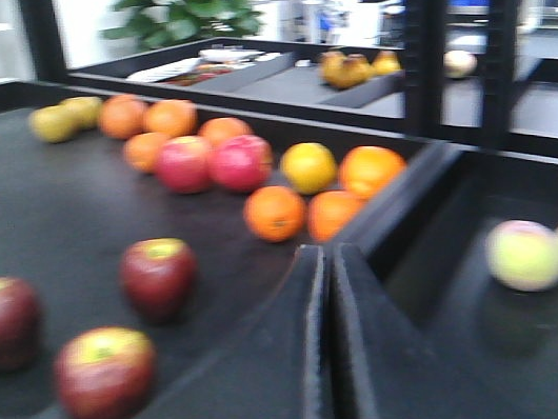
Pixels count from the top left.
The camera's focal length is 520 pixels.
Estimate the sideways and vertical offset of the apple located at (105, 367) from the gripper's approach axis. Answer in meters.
Aligning the claw with the apple located at (105, 367) in the gripper's own frame takes 0.160 meters to the left and 0.217 meters down.

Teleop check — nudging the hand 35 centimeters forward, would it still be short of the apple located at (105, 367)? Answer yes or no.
No

